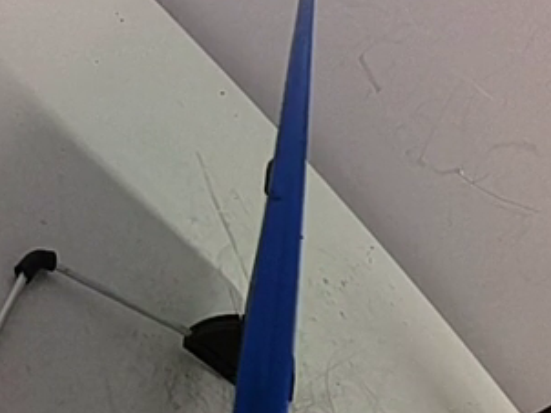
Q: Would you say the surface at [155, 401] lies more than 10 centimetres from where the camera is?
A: yep
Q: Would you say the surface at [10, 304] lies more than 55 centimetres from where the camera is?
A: nope
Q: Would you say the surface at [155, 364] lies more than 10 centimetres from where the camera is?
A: yep
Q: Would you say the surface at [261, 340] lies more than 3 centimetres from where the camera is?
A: yep
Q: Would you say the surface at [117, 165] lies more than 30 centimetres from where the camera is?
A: yep
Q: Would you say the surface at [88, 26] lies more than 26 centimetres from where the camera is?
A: yep
